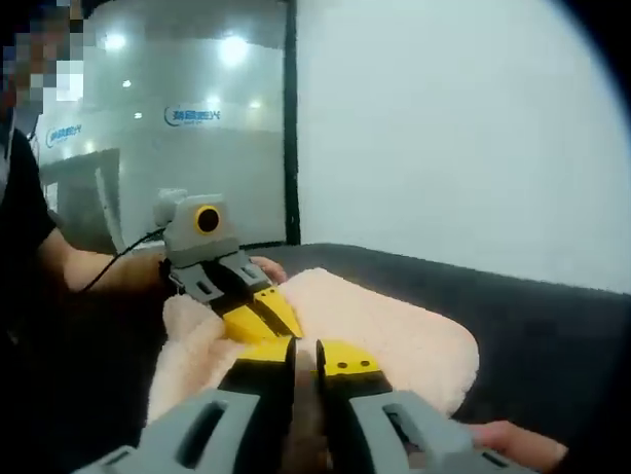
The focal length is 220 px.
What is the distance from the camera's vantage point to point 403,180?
0.495 meters

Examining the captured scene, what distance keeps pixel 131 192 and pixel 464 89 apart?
1.075m

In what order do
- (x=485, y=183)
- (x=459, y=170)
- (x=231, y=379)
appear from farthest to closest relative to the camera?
(x=459, y=170), (x=485, y=183), (x=231, y=379)

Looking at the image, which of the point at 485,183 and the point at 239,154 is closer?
the point at 485,183

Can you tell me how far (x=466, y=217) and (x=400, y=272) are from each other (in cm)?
18.7

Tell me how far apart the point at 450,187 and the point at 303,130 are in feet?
2.207

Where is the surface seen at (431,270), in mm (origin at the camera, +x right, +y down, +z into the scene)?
(221, 64, 368)

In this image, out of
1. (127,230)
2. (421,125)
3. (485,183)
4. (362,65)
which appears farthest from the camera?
(127,230)

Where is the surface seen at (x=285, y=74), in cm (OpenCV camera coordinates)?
(-14.5, -81.6, 85.7)

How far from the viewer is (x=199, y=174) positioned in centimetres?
74.1

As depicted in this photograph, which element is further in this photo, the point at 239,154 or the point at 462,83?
the point at 239,154

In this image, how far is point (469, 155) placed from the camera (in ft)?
1.112

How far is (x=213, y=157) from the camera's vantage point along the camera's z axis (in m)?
0.758

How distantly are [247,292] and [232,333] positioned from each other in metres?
0.050

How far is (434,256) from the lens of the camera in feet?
1.448

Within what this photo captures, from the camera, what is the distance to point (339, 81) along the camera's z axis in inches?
24.68

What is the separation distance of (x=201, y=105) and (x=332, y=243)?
2.542ft

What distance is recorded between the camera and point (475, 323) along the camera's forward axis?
0.166 m

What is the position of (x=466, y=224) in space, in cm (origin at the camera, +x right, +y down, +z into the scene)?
(31.1, -2.6, 36.9)

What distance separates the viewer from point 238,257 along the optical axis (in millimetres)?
222

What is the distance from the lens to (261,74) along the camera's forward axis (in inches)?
31.14

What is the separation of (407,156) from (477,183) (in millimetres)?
191

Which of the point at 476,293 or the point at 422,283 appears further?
the point at 422,283
